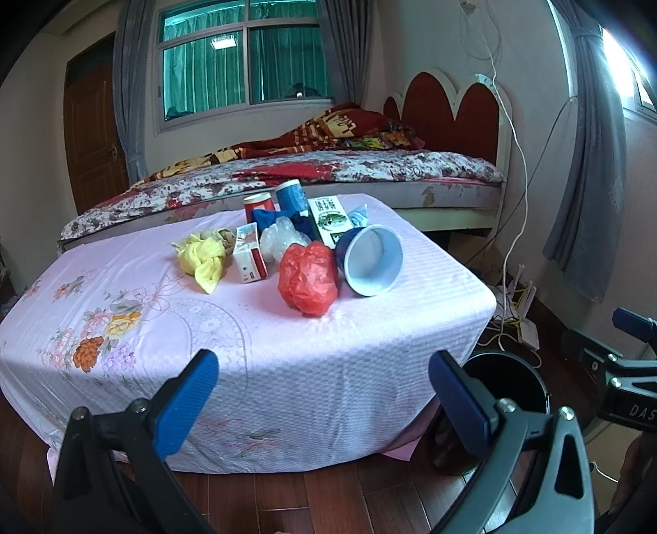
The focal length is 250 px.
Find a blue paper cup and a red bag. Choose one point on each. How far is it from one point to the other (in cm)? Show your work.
Blue paper cup: pixel (370, 253), depth ≈ 32.1 cm
Red bag: pixel (308, 273), depth ≈ 26.8 cm
Offset across the image ≈ 8.2 cm
Depth offset = 32.1 − 26.8 = 5.3 cm
Straight-line distance = √(offset across the image² + depth offset²) = √(8.2² + 5.3²) = 9.8 cm
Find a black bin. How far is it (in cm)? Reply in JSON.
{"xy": [505, 373], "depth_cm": 42.6}
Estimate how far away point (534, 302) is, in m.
0.797
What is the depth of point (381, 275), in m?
0.323
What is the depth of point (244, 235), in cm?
37.9
